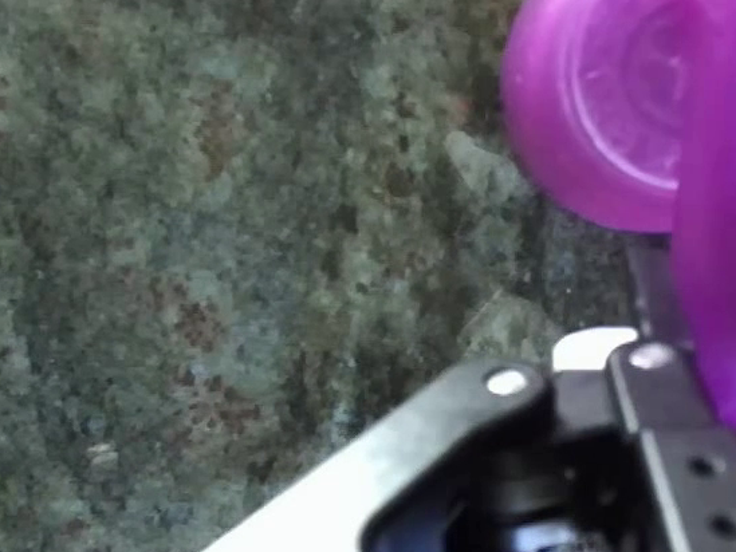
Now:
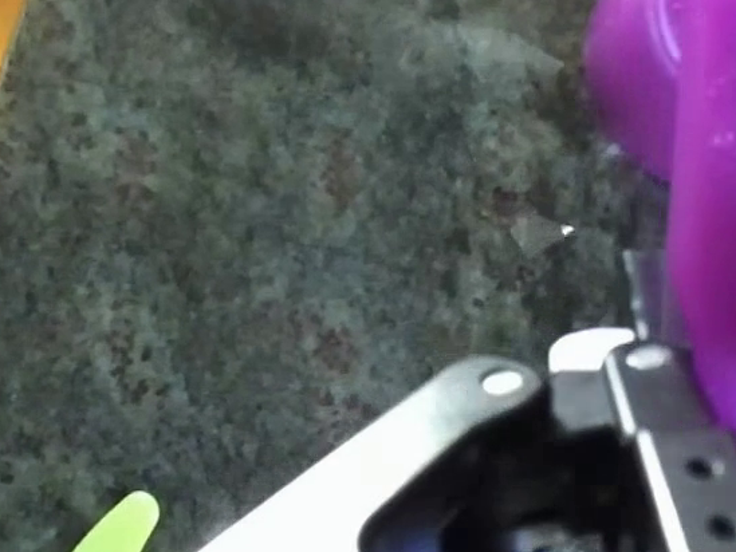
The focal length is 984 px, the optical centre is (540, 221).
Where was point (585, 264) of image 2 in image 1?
[482, 255]
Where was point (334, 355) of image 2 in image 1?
[198, 331]
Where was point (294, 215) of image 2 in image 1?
[161, 173]
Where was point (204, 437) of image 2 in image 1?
[46, 409]
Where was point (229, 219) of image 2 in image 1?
[88, 170]
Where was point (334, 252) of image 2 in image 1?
[204, 218]
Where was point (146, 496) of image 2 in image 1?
out of view
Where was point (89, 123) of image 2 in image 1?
out of view
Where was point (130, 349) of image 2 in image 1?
out of view
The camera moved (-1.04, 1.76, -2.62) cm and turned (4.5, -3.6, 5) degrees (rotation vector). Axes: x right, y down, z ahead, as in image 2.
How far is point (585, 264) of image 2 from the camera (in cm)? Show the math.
In image 1: (482, 255)
Lens distortion: small
With the camera's turn undone = (482, 255) rotated by (-4.5, 3.6, -5) degrees = (550, 335)
Shift in y = 335 - 264 = 71 px
Pixels from centre = 335 - 221 = 114 px
Depth = (focal length * move down - pixels from centre * move ahead) / shift = (984 * 1.76 - 114 * (-2.62)) / 71 = (1731.84 - (-298.68)) / 71 = 2030.52 / 71 = 28.6 cm
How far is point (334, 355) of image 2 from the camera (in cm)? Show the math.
In image 1: (198, 331)
Lens distortion: small
With the camera's turn undone = (198, 331) rotated by (-4.5, 3.6, -5) degrees = (276, 434)
Shift in y = 434 - 355 = 79 px
Pixels from centre = 434 - 221 = 213 px
Depth = (focal length * move down - pixels from centre * move ahead) / shift = (984 * 1.76 - 213 * (-2.62)) / 79 = (1731.84 - (-558.06)) / 79 = 2289.9 / 79 = 29.0 cm
